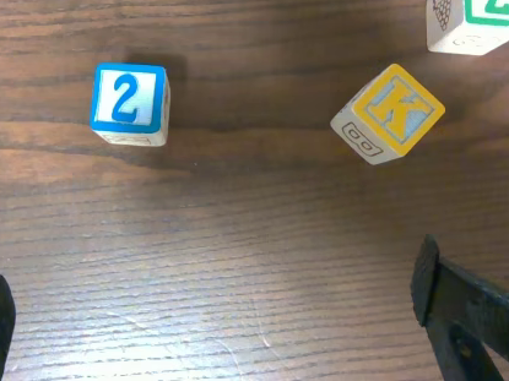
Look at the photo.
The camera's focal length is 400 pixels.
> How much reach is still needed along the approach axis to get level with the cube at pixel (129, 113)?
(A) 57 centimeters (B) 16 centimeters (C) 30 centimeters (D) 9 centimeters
(D) 9 centimeters
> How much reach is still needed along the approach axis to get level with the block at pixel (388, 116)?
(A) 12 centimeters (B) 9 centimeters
(B) 9 centimeters
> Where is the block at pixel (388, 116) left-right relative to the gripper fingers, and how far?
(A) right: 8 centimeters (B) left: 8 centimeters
(A) right: 8 centimeters
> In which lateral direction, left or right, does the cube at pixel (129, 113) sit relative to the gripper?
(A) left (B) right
(A) left
